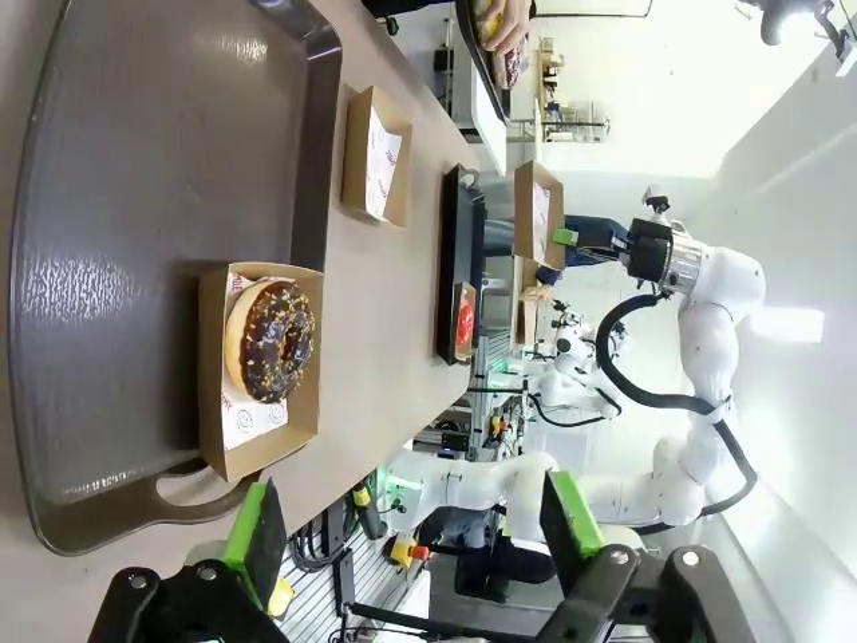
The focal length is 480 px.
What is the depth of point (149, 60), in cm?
22.6
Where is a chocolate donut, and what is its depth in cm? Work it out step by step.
Position in the image: (272, 320)
Endpoints: (269, 281), (269, 402)
Size in the image = 402 - 281 = 121 px
Actual size ≈ 8.8 cm
Depth = focal length · actual size / size in the image = 480 · 8.8 / 121 = 34.9 cm
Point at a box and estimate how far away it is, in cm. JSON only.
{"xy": [251, 456], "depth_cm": 33.3}
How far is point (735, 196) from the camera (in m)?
3.415
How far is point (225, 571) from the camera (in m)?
0.086
